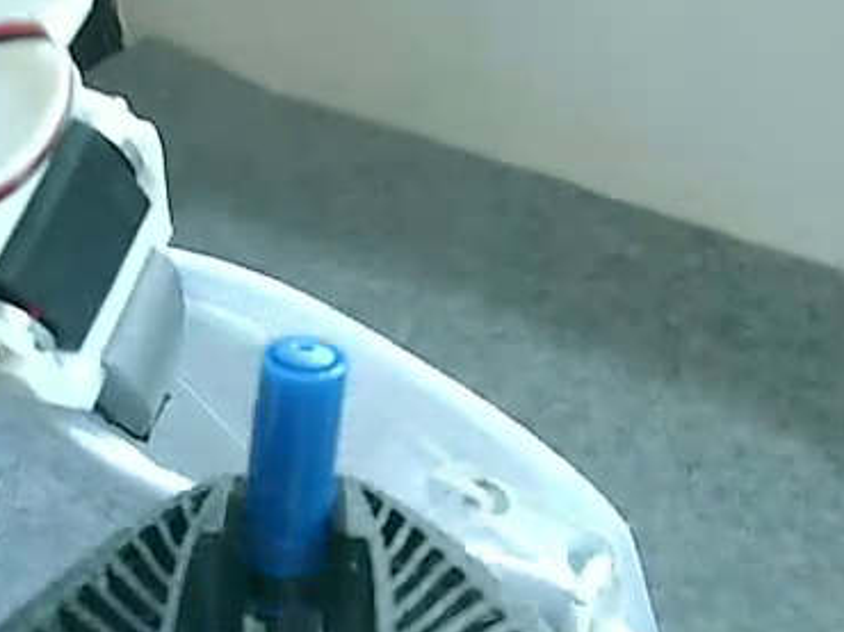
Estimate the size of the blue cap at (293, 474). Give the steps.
True size ≈ 2.9 cm
Endpoints: (284, 579), (305, 338)
Size in the image = sqrt((305 - 284)^2 + (579 - 338)^2) = 242 px
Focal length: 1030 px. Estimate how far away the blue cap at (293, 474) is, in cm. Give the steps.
Distance from the camera = focal length * true size / size in the image = 1030 * 2.9 / 242 = 12.3 cm
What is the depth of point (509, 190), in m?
0.56
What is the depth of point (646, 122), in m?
0.50
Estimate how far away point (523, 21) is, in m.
0.51
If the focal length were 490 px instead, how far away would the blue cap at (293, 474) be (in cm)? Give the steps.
Distance from the camera = focal length * true size / size in the image = 490 * 2.9 / 242 = 5.9 cm
